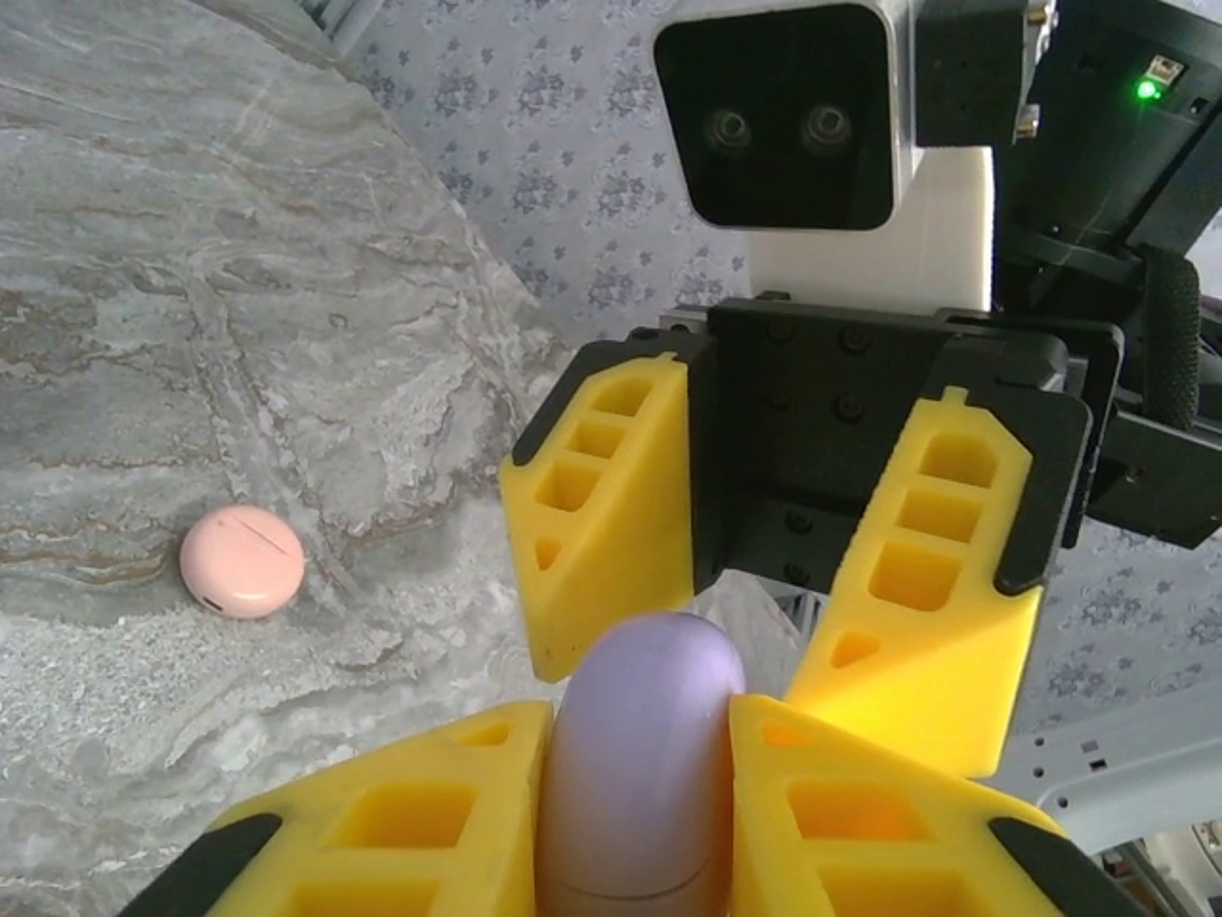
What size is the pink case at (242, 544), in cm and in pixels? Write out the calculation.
Physical size ≈ 4.8 cm
Edges: (242, 505), (242, 618)
Apparent size = 618 − 505 = 113 px
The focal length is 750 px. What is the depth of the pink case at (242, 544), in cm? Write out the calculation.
Depth = focal length × physical size / apparent size = 750 × 4.8 / 113 = 31.9 cm
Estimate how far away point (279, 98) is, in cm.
53.9
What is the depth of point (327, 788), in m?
0.066
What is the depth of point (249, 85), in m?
0.519
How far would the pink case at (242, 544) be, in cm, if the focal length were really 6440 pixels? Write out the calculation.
Depth = focal length × physical size / apparent size = 6440 × 4.8 / 113 = 273.6 cm
